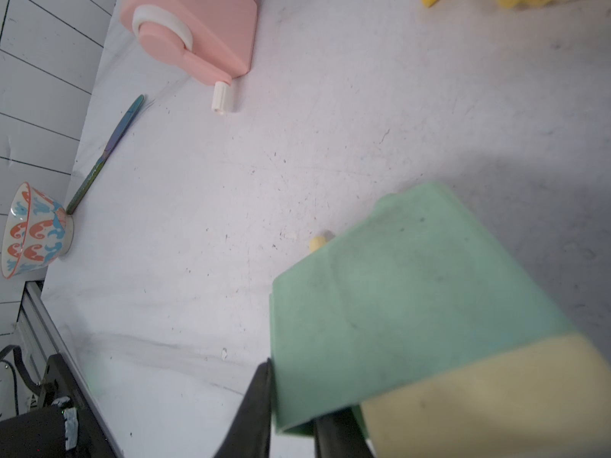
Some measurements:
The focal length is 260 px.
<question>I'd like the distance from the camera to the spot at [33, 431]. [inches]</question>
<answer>The camera is 9.0 inches from the spot at [33, 431].</answer>
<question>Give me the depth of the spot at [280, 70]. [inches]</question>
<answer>About 7.1 inches.</answer>
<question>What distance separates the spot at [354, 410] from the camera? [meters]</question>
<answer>I'd estimate 0.070 meters.</answer>
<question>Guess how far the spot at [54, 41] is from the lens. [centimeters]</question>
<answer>Estimated at 38.9 centimeters.</answer>
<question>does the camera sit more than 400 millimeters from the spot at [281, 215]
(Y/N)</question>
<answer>N</answer>
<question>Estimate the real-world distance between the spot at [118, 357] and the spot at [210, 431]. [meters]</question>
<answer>Roughly 0.142 meters in a straight line.</answer>
